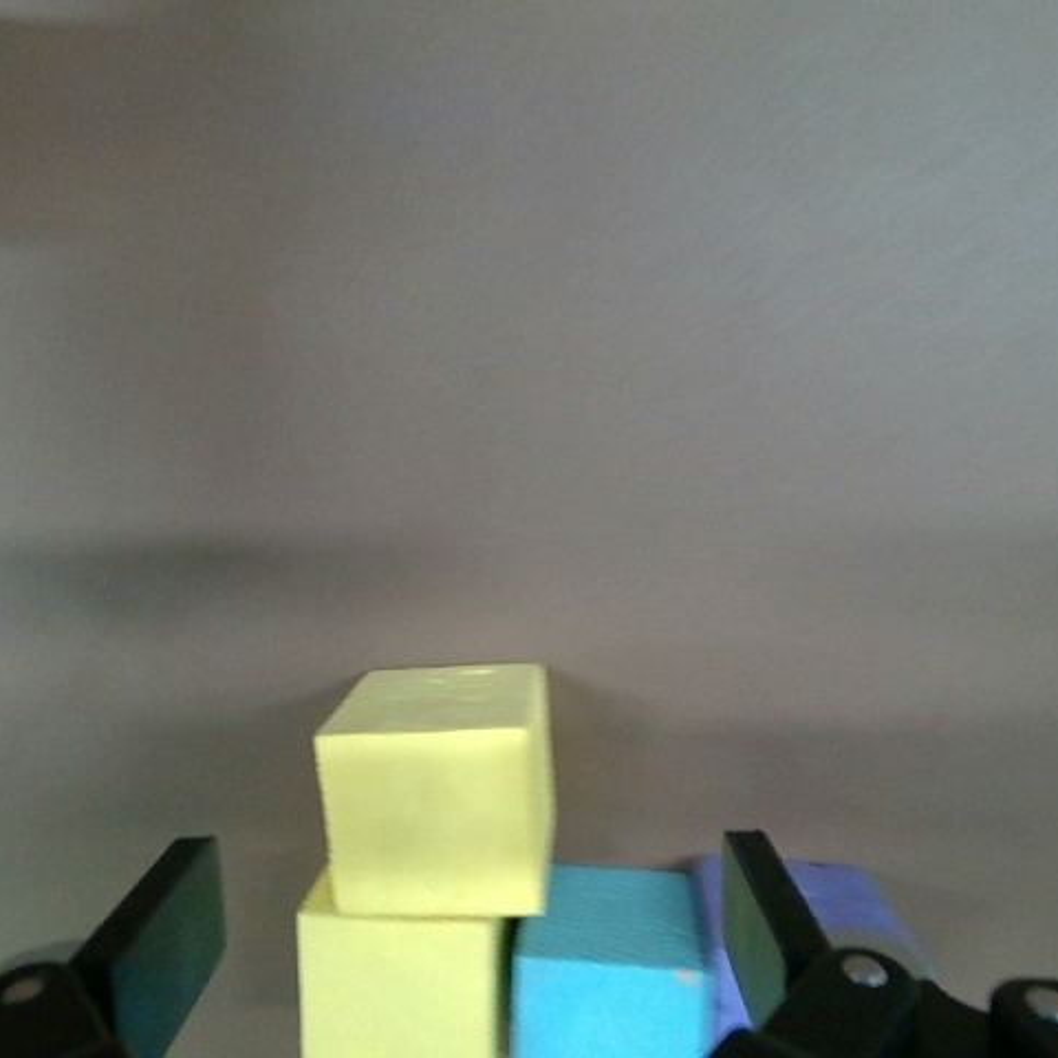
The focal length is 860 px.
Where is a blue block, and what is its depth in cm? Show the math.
Pixel: (611, 962)
Edge pixels: (516, 961), (704, 961)
Size in the image = 704 - 516 = 188 px
True size ≈ 5.7 cm
Depth = focal length · true size / size in the image = 860 · 5.7 / 188 = 26.1 cm
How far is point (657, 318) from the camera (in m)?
0.28
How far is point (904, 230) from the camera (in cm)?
26.9
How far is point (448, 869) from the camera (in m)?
0.26
